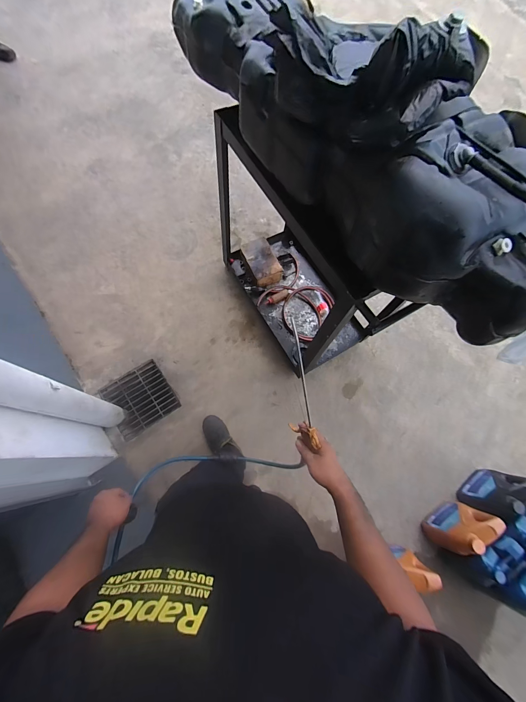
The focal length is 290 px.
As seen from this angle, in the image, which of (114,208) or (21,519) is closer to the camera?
(21,519)

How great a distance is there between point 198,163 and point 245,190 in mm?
523

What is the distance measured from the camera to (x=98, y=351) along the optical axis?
1.633 m

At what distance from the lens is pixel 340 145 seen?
641mm

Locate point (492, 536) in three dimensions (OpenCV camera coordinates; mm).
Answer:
(951, 767, 1219)

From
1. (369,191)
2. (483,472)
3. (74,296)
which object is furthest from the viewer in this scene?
(74,296)

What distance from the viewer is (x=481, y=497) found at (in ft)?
4.422

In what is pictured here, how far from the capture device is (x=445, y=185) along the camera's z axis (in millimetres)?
561

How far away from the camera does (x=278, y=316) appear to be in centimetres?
163.0

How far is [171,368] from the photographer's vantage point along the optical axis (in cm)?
161.6

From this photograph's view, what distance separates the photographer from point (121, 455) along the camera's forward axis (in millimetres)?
1416

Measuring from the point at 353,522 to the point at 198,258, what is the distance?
5.563ft

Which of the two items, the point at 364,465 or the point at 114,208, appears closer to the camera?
the point at 364,465

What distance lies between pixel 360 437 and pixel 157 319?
1317 mm

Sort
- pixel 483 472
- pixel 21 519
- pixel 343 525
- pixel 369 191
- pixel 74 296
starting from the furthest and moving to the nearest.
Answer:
pixel 74 296 → pixel 483 472 → pixel 21 519 → pixel 369 191 → pixel 343 525

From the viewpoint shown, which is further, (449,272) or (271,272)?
(271,272)

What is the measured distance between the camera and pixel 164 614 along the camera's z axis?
8.68 inches

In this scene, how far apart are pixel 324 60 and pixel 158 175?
1.800 meters

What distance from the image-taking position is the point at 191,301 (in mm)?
1735

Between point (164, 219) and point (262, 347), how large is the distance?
1.124m

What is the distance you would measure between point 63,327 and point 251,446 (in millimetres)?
1362

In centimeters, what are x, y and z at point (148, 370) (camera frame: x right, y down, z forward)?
(-59.6, 9.9, 152.7)

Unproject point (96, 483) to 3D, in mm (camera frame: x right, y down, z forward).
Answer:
(-758, 602, 1343)
